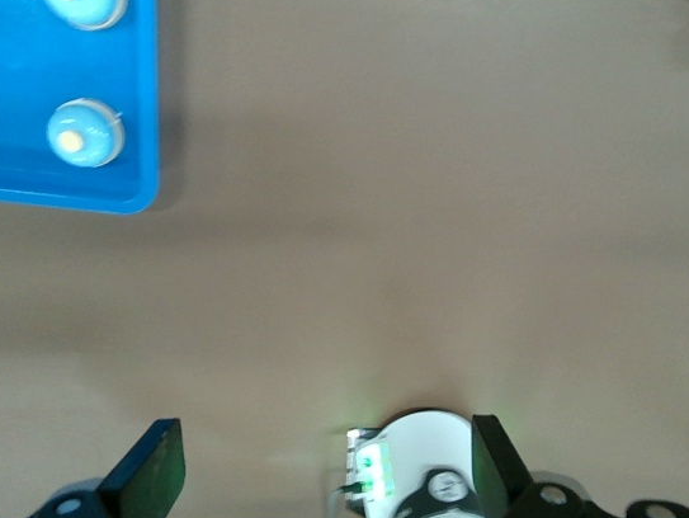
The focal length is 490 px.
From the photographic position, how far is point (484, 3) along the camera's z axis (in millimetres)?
447

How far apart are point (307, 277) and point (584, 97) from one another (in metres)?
0.350

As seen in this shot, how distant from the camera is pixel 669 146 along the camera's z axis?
509mm

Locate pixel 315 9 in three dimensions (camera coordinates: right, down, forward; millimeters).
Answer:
(-27, -230, 447)

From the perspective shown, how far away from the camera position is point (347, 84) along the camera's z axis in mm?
476

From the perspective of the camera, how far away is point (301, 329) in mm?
595

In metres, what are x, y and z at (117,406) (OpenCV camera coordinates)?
(-0.292, 0.190, 0.642)

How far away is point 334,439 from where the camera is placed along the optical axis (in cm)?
67.5

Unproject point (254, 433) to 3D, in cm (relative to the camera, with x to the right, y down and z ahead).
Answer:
(-12.1, 23.4, 66.7)

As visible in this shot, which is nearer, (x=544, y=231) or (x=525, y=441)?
(x=544, y=231)

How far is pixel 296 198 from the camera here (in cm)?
52.5

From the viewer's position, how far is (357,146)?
0.502 metres

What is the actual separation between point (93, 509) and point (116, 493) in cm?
1.1

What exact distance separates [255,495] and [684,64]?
753 millimetres

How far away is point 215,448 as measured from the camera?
67.7 cm

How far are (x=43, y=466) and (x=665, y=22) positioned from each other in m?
0.914

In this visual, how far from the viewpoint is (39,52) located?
455 mm

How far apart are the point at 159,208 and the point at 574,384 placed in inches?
22.06

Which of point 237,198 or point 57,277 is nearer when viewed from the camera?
point 237,198

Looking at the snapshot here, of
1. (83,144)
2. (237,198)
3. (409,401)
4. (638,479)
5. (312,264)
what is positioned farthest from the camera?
(638,479)

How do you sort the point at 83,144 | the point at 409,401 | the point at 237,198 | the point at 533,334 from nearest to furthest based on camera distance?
the point at 83,144
the point at 237,198
the point at 533,334
the point at 409,401

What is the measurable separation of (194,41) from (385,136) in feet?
0.664

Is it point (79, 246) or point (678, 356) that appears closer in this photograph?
point (79, 246)
